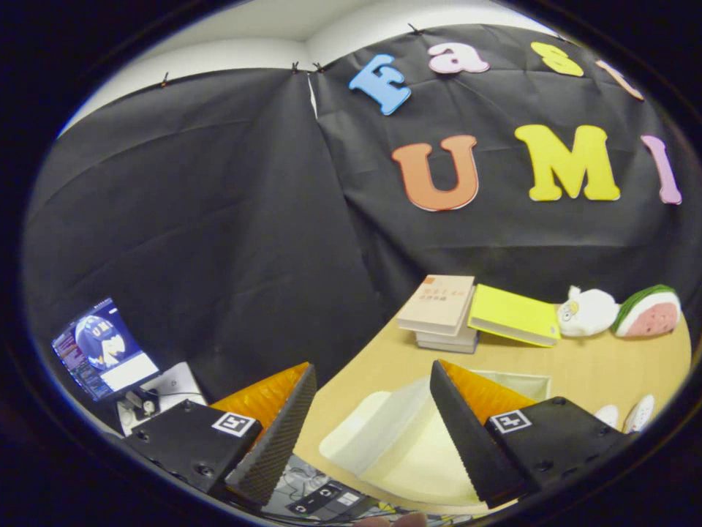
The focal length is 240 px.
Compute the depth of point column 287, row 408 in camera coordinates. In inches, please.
3.4 inches.
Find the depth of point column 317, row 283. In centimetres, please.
90.6 centimetres.
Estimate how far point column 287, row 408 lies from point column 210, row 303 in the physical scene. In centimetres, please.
75.9 centimetres.
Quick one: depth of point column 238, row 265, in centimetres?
74.9 centimetres.
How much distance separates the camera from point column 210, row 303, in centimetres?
69.2 centimetres.
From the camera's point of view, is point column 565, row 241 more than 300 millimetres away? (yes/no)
Yes.
